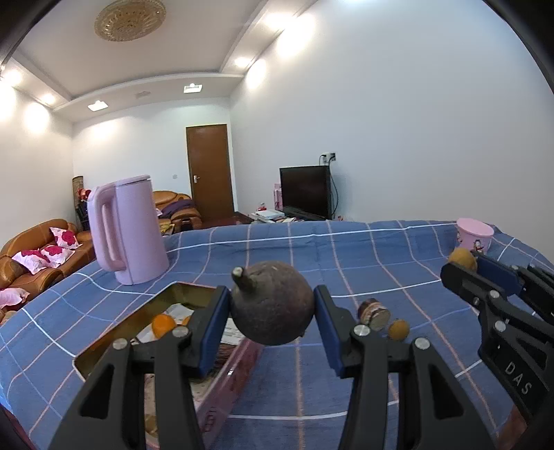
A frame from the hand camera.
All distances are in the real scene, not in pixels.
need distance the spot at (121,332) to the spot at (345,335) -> around 0.8 feet
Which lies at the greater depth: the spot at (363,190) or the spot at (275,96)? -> the spot at (275,96)
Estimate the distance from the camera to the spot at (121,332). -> around 0.6 feet
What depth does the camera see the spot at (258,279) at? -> around 0.3 feet
